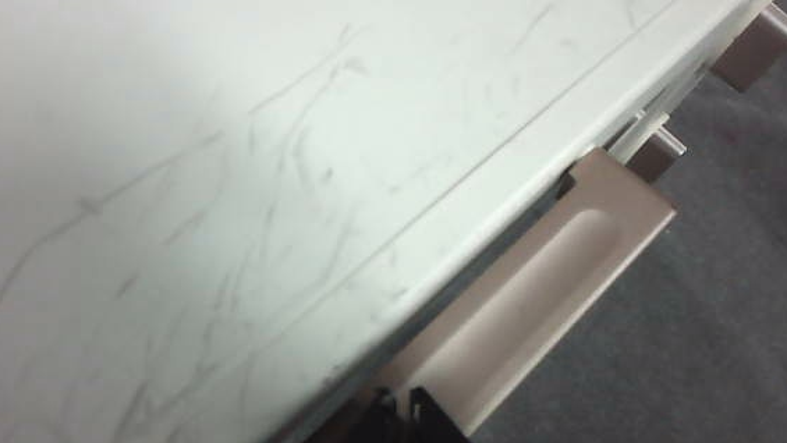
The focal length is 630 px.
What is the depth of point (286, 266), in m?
0.13
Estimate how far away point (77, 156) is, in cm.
12.9
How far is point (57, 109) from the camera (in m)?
0.13
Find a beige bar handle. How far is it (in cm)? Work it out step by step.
Location: (478, 350)
Edge pixels: (491, 266), (563, 334)
Size in pixels = sqrt((563 - 491)**2 + (334 - 266)**2) = 99 px
Physical size ~ 2.2 cm
Depth = focal length * physical size / size in pixels = 630 * 2.2 / 99 = 14.0 cm
